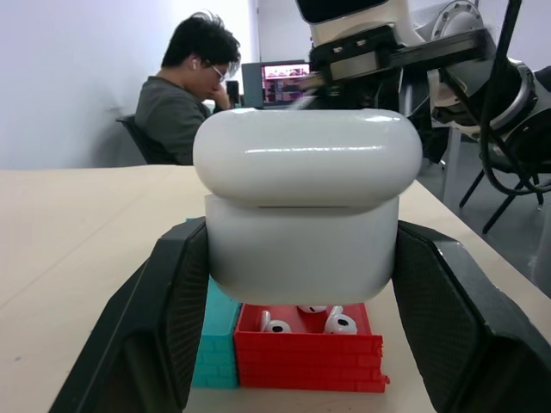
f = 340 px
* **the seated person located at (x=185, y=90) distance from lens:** 103.4 cm
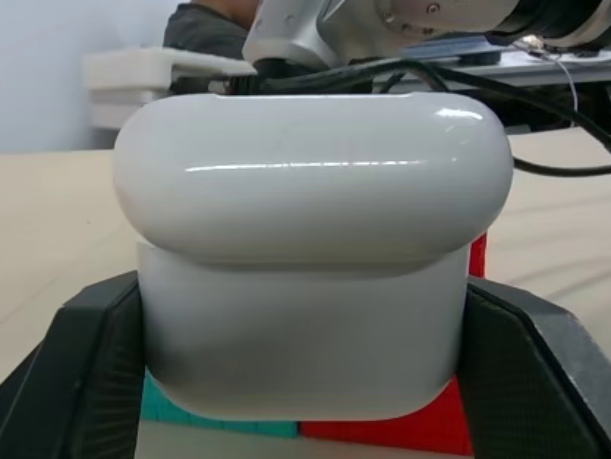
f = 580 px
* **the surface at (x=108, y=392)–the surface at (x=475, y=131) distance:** 5.8 cm
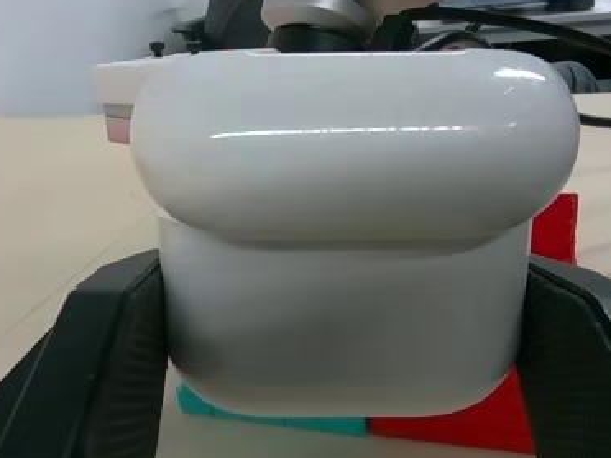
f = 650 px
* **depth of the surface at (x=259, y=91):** 7.7 cm
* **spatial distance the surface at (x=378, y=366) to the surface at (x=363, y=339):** 0.5 cm
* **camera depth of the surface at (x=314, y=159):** 7.4 cm
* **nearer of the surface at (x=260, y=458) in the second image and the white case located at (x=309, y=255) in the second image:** the white case located at (x=309, y=255) in the second image
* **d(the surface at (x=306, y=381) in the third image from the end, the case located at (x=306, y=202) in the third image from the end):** 13.8 cm
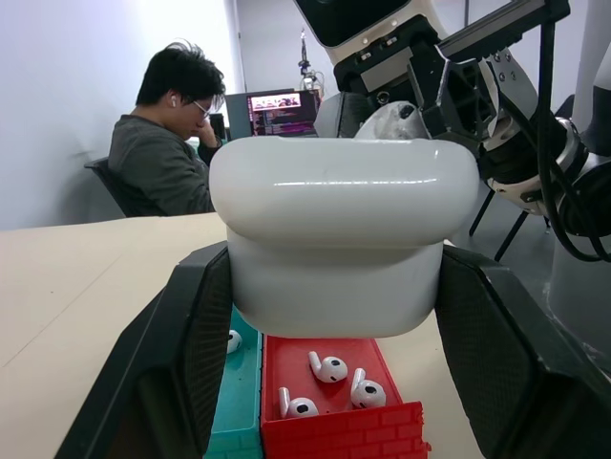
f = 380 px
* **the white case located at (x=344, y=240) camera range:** 7.9 cm
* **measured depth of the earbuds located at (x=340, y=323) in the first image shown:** 21.3 cm
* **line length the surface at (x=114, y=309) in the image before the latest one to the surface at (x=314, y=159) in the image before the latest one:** 2.9 cm
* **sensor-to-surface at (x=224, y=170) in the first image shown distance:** 7.6 cm
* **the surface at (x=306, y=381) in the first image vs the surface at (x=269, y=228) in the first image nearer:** the surface at (x=269, y=228) in the first image
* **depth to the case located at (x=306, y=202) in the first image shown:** 7.8 cm
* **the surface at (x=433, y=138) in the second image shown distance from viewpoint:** 7.8 cm
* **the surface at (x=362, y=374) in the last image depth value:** 24.0 cm
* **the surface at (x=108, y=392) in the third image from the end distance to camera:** 6.9 cm
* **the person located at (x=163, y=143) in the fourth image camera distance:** 95.7 cm
